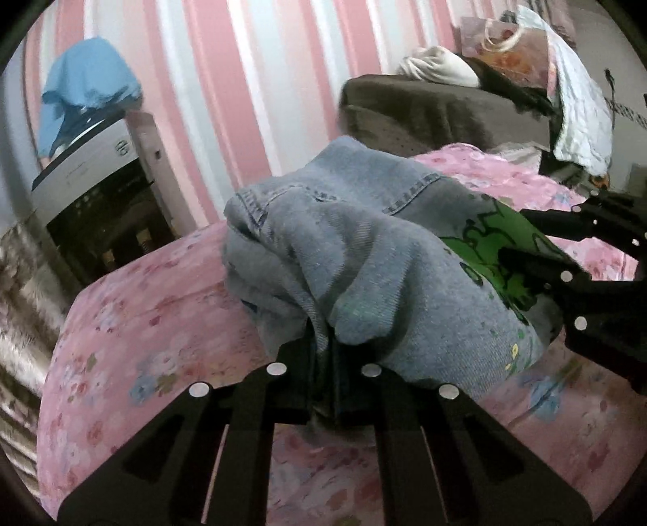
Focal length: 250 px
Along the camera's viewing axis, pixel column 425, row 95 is forty-eight centimetres out.
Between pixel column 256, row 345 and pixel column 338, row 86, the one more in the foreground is pixel column 256, row 345.
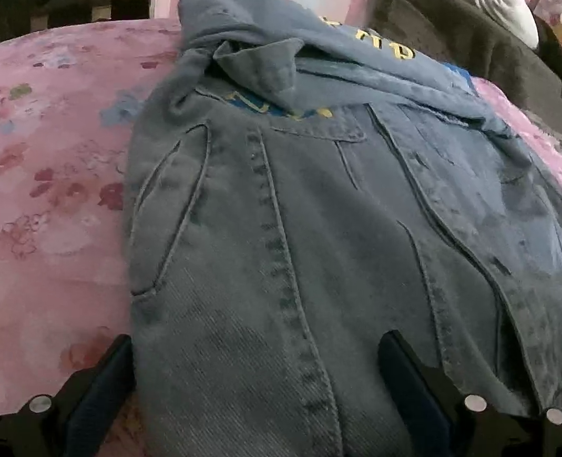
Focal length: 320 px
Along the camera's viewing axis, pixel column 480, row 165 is twenty-six centimetres out.
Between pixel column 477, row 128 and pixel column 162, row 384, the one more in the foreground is pixel column 162, row 384.
